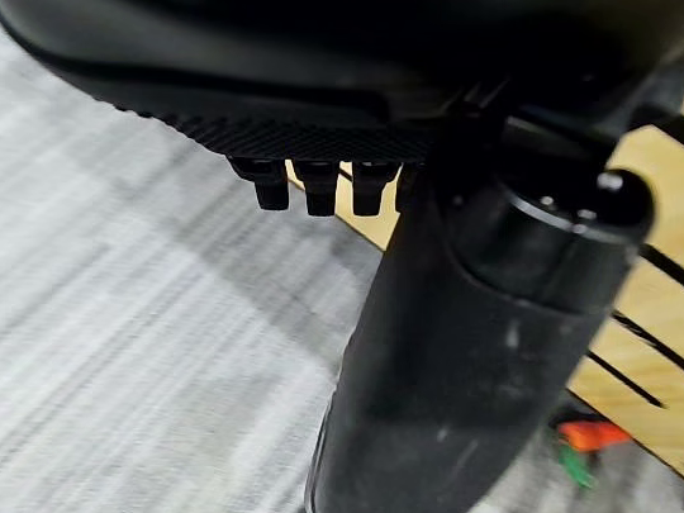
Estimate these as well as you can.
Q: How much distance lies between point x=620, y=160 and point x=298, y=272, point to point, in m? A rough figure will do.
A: Looks like 0.50 m.
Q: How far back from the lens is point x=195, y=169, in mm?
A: The camera is 729 mm from point x=195, y=169.
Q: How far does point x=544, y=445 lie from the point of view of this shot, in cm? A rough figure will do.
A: I'd say 60 cm.
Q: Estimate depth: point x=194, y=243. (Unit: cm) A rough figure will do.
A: I'd estimate 67 cm.
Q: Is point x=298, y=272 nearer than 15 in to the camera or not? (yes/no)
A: no
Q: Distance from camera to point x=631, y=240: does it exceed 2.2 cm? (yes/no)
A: yes
